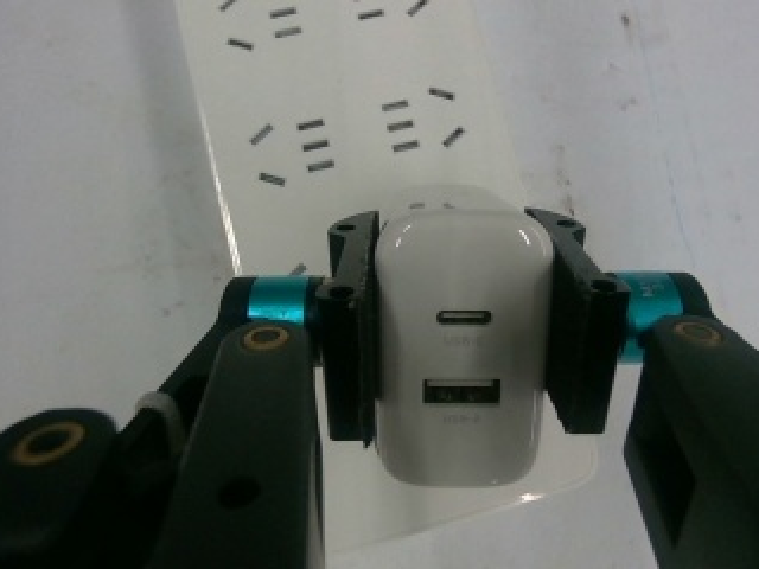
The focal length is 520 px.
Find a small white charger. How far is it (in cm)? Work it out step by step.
Position in the image: (454, 340)
Edge pixels: (464, 209), (464, 487)
Size in pixels = 487 − 209 = 278 px
Physical size ≈ 5.4 cm
Distance from the camera = focal length × physical size / size in pixels = 520 × 5.4 / 278 = 10.1 cm
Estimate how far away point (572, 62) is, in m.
0.187
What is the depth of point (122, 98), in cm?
17.7
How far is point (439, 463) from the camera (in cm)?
10.0
